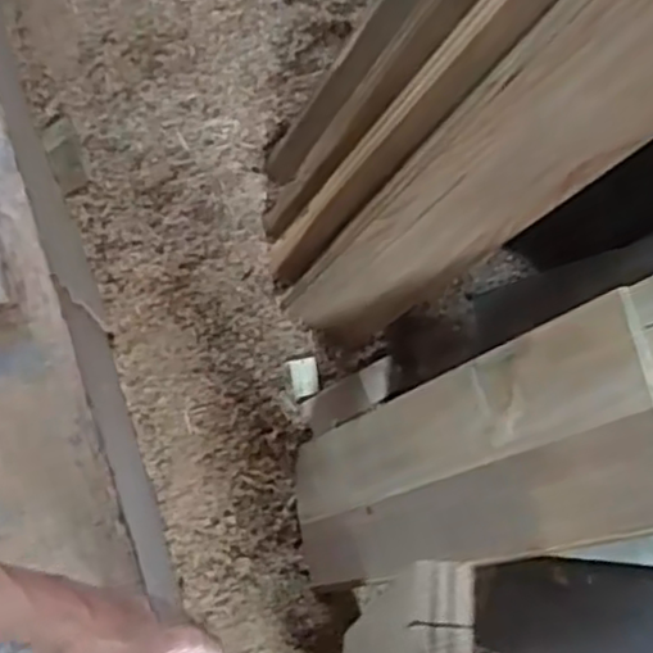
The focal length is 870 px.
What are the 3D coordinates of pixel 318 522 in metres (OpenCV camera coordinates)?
(-0.010, 0.249, 1.087)

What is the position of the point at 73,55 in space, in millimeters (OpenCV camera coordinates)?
(-332, -352, 1158)

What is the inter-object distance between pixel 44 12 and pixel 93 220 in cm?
28.5

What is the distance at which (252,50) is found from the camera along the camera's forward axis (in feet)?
3.742

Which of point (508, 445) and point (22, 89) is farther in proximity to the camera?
point (22, 89)

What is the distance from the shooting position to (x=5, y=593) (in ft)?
1.679

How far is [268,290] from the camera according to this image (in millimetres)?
1154

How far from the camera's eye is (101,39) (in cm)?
115.1

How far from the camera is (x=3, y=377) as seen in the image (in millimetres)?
731

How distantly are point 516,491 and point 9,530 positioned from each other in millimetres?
441

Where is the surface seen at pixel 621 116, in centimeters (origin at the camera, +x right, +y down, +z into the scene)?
(21.1, -15.0, 64.3)

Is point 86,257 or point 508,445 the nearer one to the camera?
point 508,445

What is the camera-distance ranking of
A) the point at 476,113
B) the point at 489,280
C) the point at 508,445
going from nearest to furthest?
1. the point at 476,113
2. the point at 508,445
3. the point at 489,280

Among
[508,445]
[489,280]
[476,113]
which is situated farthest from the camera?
[489,280]

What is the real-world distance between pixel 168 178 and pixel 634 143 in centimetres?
63.5

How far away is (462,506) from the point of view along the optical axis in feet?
2.797

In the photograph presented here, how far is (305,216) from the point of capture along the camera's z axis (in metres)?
1.060

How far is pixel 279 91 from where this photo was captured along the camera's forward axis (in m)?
1.141

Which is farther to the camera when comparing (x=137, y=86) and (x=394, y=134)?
(x=137, y=86)

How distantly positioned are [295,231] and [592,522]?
0.531 metres

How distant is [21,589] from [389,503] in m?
0.498

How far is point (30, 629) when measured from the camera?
20.50 inches

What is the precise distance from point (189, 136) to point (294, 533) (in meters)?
0.534
